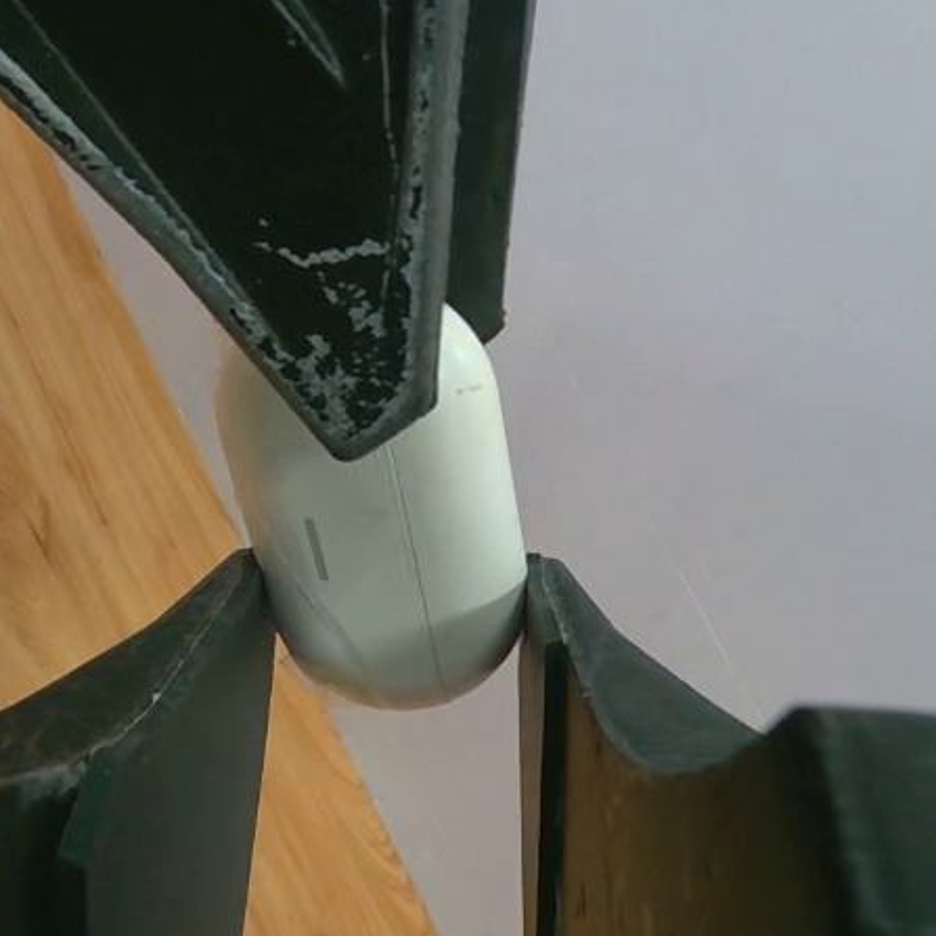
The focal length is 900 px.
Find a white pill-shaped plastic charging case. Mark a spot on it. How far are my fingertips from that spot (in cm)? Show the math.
Where the fingertips would meet: at (384, 583), depth ≈ 14.9 cm
White pill-shaped plastic charging case: at (382, 532), depth ≈ 12.0 cm
Ahead = object depth − fingertip depth = 12.0 − 14.9 = -2.9 cm
Right of the fingertips ≈ 0.1 cm
Down from the fingertips ≈ -1.0 cm
Straight-line distance = √(ahead² + right² + down²) = √((-2.9)² + 0.1² + (-1.0)²) = 3.1 cm
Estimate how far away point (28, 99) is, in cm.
8.1
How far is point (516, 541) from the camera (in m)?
0.129
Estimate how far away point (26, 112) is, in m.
0.082
